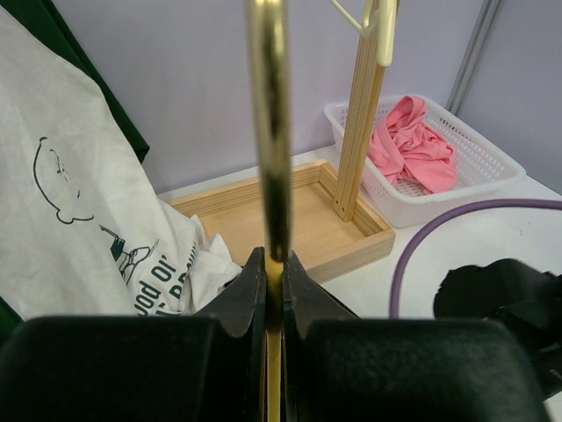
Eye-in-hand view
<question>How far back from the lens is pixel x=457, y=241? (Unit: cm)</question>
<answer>61.0 cm</answer>
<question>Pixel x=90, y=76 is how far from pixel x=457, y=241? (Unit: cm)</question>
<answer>63.0 cm</answer>
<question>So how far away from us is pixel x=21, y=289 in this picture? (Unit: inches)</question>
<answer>10.2 in</answer>
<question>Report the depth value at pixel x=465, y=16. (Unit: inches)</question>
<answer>30.8 in</answer>
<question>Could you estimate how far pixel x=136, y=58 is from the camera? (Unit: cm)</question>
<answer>52.8 cm</answer>
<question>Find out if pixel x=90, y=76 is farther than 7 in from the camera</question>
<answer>yes</answer>
